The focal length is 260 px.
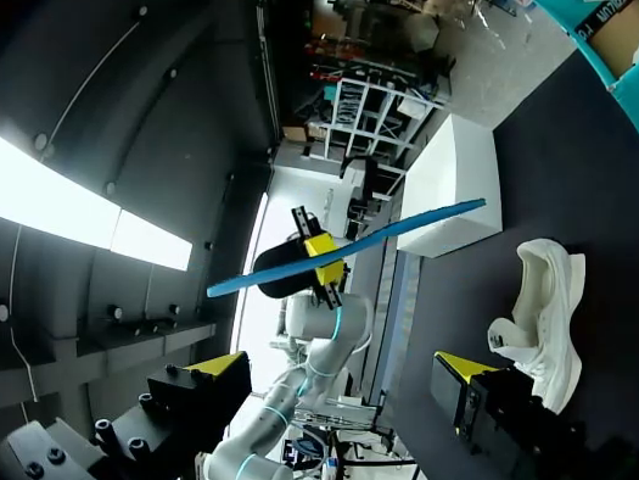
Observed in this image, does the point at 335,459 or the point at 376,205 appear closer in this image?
the point at 335,459

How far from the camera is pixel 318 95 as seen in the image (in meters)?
3.22

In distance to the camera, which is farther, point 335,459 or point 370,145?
point 370,145

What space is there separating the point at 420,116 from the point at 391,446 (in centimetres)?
388.1

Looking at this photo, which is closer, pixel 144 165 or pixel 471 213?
pixel 471 213

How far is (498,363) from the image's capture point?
1.238ft

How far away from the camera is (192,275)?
4.30 metres

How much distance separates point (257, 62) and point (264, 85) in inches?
25.28

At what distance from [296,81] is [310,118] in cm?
77.5

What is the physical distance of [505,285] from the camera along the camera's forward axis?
429 millimetres

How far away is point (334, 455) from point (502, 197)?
2131 mm

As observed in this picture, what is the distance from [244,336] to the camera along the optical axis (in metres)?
4.70

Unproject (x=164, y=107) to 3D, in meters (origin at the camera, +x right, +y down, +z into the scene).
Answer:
(-1.915, -1.650, 2.414)

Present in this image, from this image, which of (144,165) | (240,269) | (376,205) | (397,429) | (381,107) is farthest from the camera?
(240,269)

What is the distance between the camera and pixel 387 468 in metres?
2.03

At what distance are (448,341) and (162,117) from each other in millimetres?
3470

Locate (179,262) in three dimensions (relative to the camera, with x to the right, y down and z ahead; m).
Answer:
(-1.370, 0.189, 2.225)

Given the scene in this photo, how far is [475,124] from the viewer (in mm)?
548

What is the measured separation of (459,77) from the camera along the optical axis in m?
2.35

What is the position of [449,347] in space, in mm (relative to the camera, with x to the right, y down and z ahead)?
(354, 291, 589)

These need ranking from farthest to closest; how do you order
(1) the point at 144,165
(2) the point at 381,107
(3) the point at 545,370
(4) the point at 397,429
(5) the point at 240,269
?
(5) the point at 240,269, (2) the point at 381,107, (1) the point at 144,165, (4) the point at 397,429, (3) the point at 545,370

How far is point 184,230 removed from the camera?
3.77m

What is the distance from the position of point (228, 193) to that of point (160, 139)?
2630mm
